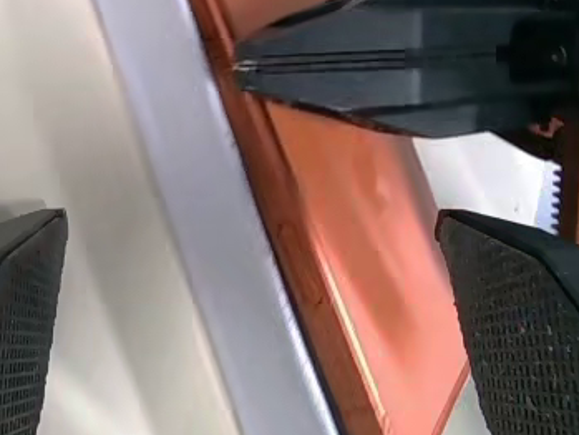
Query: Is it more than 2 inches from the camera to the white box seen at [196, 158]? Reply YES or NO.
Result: YES
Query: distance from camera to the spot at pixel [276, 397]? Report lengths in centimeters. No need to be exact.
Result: 13 centimeters from the camera.
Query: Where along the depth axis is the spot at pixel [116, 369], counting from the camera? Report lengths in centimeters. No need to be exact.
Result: It's roughly 11 centimeters from the lens.
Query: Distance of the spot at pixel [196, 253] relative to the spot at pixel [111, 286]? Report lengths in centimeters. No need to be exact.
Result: ~2 centimeters
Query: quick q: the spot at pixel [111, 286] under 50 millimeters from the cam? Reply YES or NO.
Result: NO
